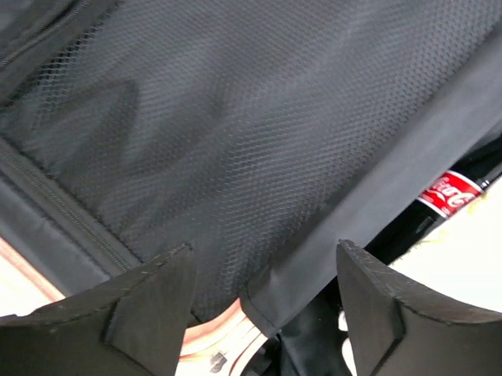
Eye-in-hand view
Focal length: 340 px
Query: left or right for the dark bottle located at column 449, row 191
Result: Right.
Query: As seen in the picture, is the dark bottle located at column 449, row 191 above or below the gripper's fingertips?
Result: Above.
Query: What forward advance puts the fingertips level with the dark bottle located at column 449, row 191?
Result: ~85 millimeters.
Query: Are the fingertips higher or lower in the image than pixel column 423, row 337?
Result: Higher.
